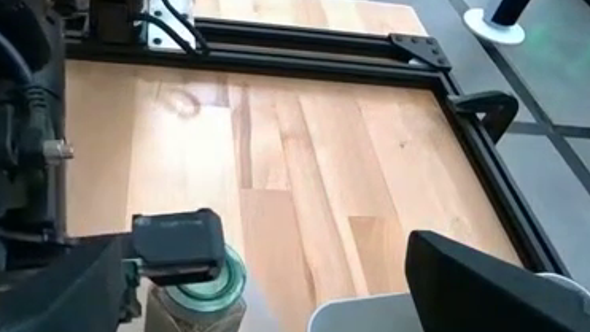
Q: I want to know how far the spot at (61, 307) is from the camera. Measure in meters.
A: About 0.070 m.
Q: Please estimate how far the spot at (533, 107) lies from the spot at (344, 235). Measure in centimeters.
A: About 228.7 cm.
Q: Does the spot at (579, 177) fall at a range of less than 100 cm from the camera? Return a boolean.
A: False
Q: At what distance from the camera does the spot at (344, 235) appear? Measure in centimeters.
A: About 46.3 cm.
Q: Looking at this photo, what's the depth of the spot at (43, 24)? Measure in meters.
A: About 0.190 m.
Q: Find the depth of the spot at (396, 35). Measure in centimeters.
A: About 72.3 cm.
